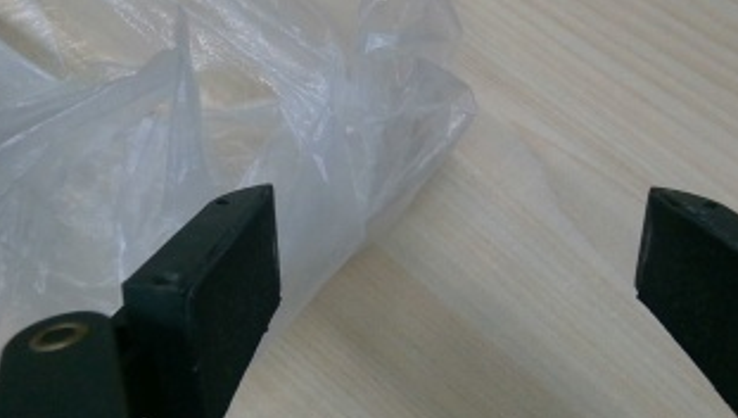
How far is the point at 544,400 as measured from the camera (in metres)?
0.167

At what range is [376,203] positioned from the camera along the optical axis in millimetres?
185

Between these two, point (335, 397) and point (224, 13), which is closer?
point (335, 397)

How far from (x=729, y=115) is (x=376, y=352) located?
0.165m

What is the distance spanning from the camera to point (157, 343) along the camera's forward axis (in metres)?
0.068

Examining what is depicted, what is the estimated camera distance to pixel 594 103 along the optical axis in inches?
7.71

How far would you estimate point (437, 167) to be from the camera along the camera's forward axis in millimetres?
190

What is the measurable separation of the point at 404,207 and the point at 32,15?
0.173 meters

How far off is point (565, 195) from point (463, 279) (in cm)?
5.0

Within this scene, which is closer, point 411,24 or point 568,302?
point 568,302

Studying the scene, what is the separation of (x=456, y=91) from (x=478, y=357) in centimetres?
9.8

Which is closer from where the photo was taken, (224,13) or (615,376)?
(615,376)

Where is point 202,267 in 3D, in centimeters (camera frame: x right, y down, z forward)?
(-2.2, 0.8, 7.1)

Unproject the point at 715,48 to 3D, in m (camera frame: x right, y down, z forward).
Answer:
(0.145, -0.067, 0.199)

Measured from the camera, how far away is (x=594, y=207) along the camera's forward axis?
18.4 cm

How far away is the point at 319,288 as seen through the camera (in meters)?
0.180

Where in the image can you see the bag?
(91, 79)

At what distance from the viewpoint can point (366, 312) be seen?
0.178 meters
